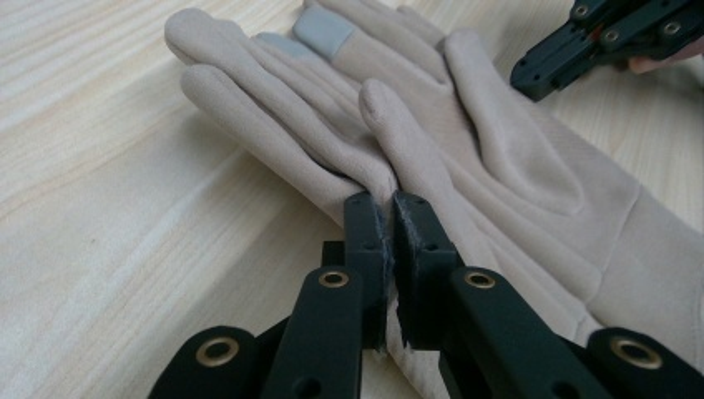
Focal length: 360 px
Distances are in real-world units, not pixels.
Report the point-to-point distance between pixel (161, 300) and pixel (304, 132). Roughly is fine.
The distance is about 7 centimeters.
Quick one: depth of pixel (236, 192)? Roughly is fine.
Depth: 14 centimeters.
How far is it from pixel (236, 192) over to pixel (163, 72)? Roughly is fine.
roughly 6 centimeters
